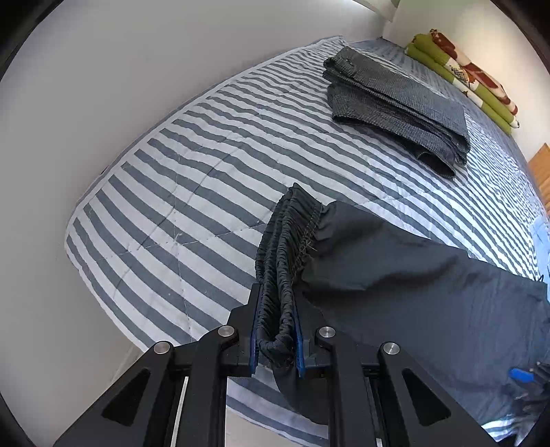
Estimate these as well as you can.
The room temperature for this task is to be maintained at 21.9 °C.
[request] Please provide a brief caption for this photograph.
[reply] Gripper handling dark clothing on a bed
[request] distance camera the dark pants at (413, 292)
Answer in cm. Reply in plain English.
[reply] Somewhere near 16.9 cm.
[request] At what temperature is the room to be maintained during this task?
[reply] The room is to be maintained at 21.9 °C.
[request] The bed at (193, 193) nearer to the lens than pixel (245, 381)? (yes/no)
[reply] no
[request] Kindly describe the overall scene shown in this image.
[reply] A dark garment lies partly bunched up on a striped sheet covering a bed, with black gripper fingers at the lower edge of the view. Folded dark grey fabric rests farther back, and folded green and brown patterned textiles are visible at the upper right. A plain, pale surface borders the bed on the left.
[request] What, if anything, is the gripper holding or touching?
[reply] A dark, bunched-up garment
